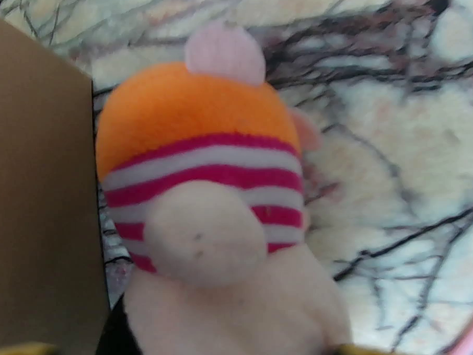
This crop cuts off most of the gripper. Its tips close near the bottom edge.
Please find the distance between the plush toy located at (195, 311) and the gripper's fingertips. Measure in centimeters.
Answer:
~1.0 cm.
